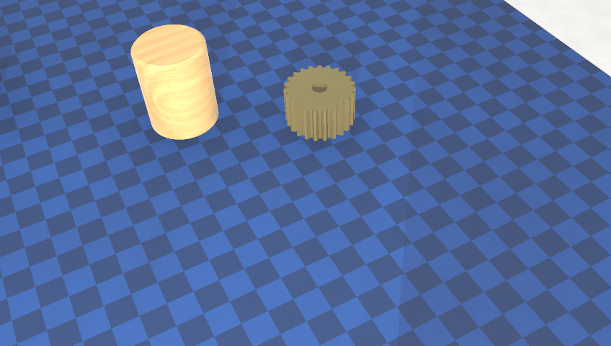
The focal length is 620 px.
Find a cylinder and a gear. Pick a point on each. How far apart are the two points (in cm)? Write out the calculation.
Cylinder: pixel (176, 81), depth ≈ 28.8 cm
Gear: pixel (320, 102), depth ≈ 30.3 cm
Offset in the image plane ≈ 6.8 cm
Depth offset = 30.3 − 28.8 = 1.5 cm
Distance = √(offset in the image plane² + depth offset²) = √(6.8² + 1.5²) = 7.0 cm
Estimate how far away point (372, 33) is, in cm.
37.3
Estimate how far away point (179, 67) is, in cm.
28.3
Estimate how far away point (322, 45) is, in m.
0.37
